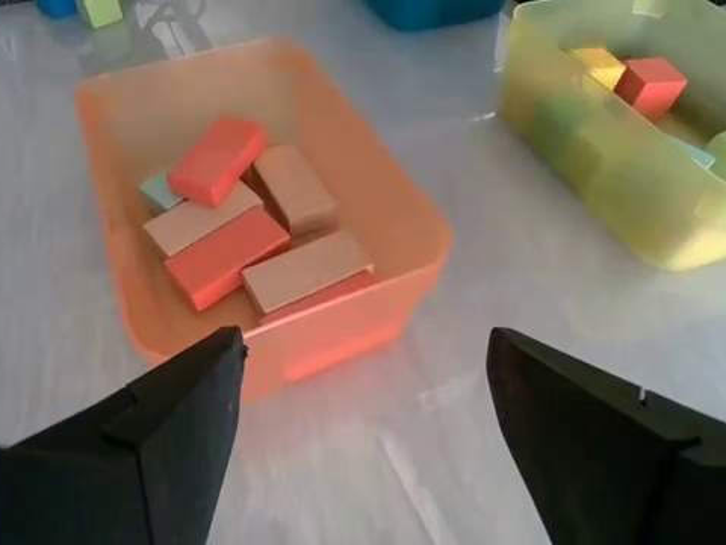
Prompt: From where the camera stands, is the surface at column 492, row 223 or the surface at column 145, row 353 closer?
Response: The surface at column 145, row 353.

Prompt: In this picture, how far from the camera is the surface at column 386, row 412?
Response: 8.7 in.

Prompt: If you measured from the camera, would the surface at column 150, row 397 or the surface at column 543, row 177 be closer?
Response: The surface at column 150, row 397.

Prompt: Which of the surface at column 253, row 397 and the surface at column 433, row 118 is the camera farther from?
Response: The surface at column 433, row 118.

